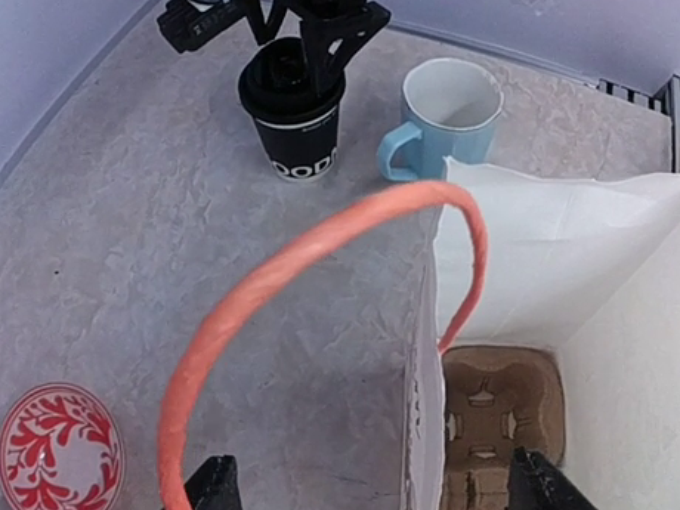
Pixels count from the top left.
Input: After swapping the light-blue mug with the red-patterned white disc, is the light-blue mug on the right or left side of the red-patterned white disc, as seen by the camera? Return JSON.
Output: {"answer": "left"}
Input: If objects are stored in an array ordered by image column, with index 0 at the left, which gets the last index: the red-patterned white disc or the light-blue mug? Return JSON.
Output: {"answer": "the light-blue mug"}
Input: Moving your eyes upward from the bottom of the picture, which do you hit first: the light-blue mug or the red-patterned white disc? Return JSON.
Output: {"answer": "the red-patterned white disc"}
Input: Compared with the red-patterned white disc, does the light-blue mug have more room between it and the photo's top edge? Return JSON.
Output: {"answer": "no"}
Input: Does the right side of the frame lie nearer to the white paper bag at pixel (627, 278) than the left side does? Return JSON.
Output: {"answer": "yes"}
